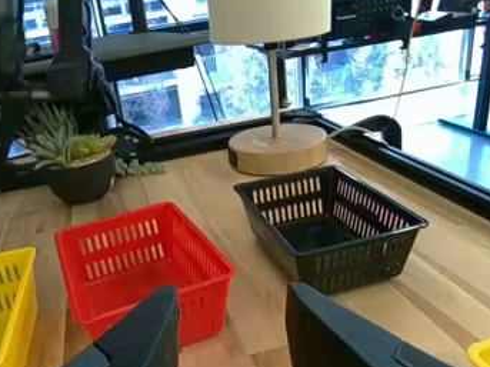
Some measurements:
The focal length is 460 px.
- What is the remaining forward travel for the fingers to reach the black basket @ (335,230)?
- about 13.5 inches
- What is the remaining forward travel for the fingers to reach the red basket @ (142,250)?
- about 12.4 inches
- can u tell if the red basket @ (142,250) is left or right of gripper
- left
- How far to the left or right of where the gripper is pointing is the black basket @ (335,230)?
- 5.3 inches to the right
